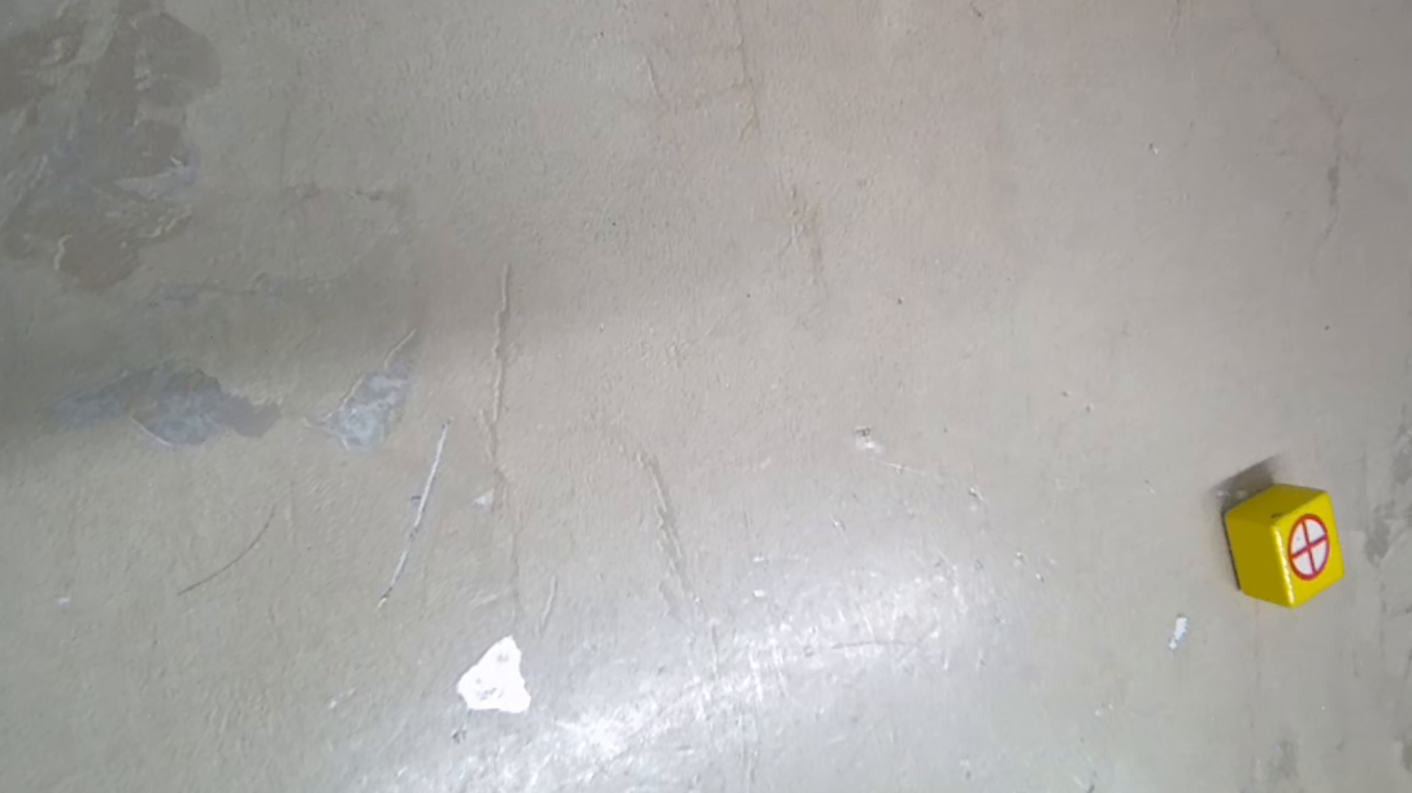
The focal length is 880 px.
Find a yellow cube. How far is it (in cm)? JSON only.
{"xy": [1281, 530], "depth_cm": 29.2}
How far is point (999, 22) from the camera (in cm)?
27.7
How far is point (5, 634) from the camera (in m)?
0.18
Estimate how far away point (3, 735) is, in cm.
18.1
